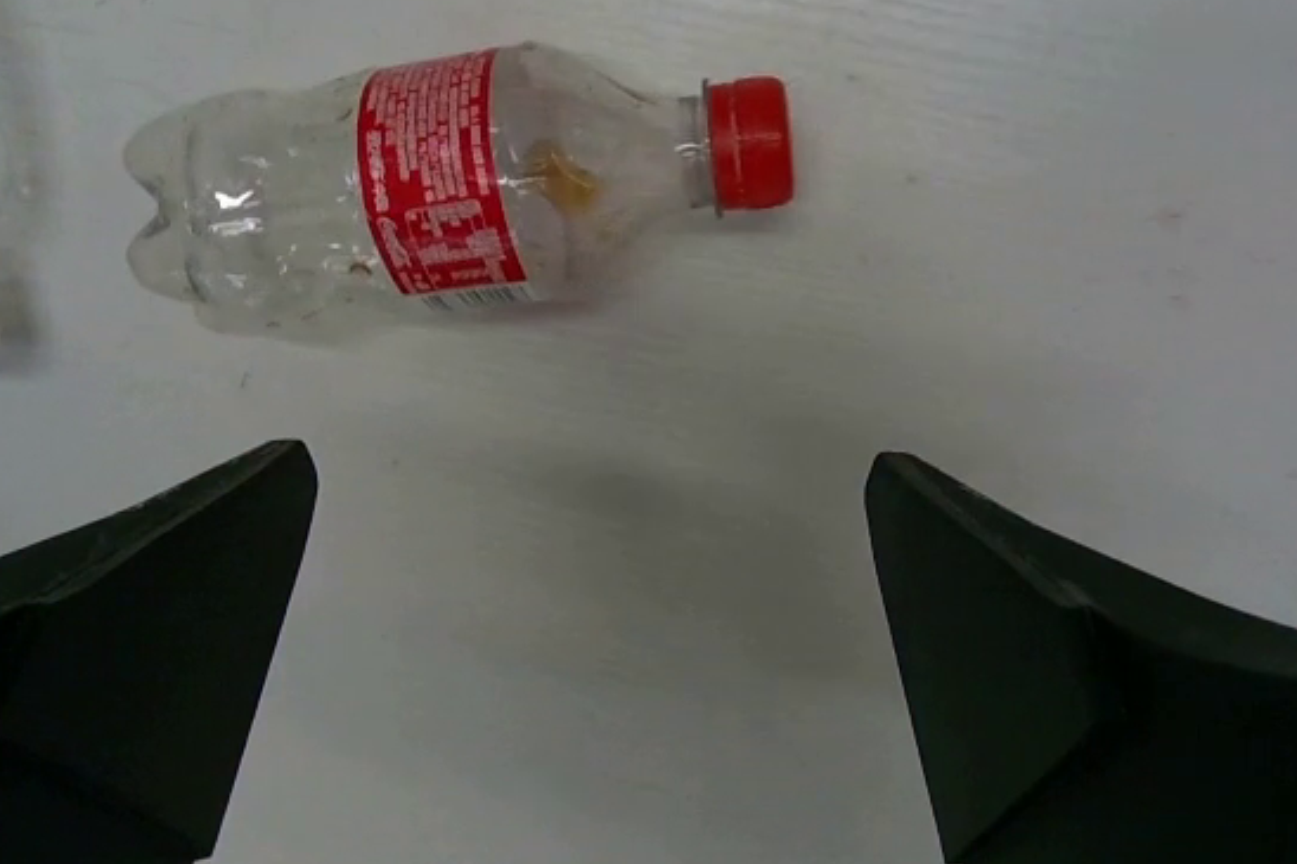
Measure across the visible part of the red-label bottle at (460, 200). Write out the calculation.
Physical size: about 5.7 cm
Endpoints: (439, 60), (477, 305)
Apparent size = sqrt((477 - 439)^2 + (305 - 60)^2) = 248 px
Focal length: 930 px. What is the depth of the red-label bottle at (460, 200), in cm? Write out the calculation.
Depth = focal length * physical size / apparent size = 930 * 5.7 / 248 = 21.4 cm
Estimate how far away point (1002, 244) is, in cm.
24.3
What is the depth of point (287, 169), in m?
0.217
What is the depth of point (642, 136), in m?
0.216
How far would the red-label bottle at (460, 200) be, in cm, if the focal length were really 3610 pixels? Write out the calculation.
Depth = focal length * physical size / apparent size = 3610 * 5.7 / 248 = 83.0 cm
